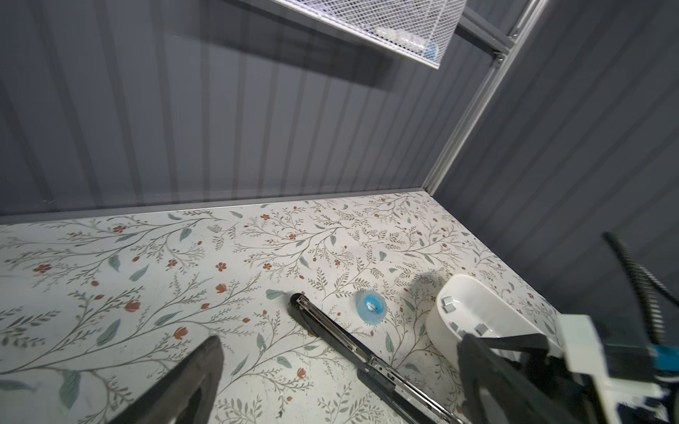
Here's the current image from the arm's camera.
Query: Estimate the camera's range to the point at x=440, y=151.
Result: 86.0 cm
Query: Say the depth of the point at x=226, y=21.
Result: 36.3 cm
Query: What's the depth of the point at x=291, y=70 in this frame?
Result: 45.1 cm
